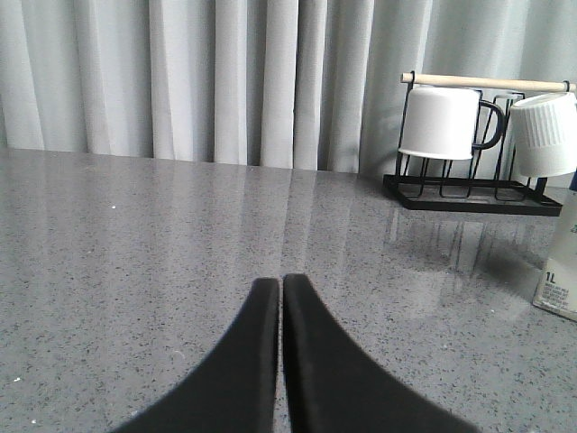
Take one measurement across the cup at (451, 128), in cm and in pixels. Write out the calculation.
Physical size ≈ 8.7 cm
Endpoints: (449, 158), (454, 88)
Size in pixels = sqrt((454 - 449)^2 + (158 - 88)^2) = 70 px
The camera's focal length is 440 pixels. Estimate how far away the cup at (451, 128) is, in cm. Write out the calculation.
Depth = focal length * physical size / size in pixels = 440 * 8.7 / 70 = 54.7 cm
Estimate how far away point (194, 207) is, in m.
0.56
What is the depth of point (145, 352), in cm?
29.3
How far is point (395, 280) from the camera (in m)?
0.41
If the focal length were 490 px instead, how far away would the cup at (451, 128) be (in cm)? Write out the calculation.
Depth = focal length * physical size / size in pixels = 490 * 8.7 / 70 = 60.9 cm
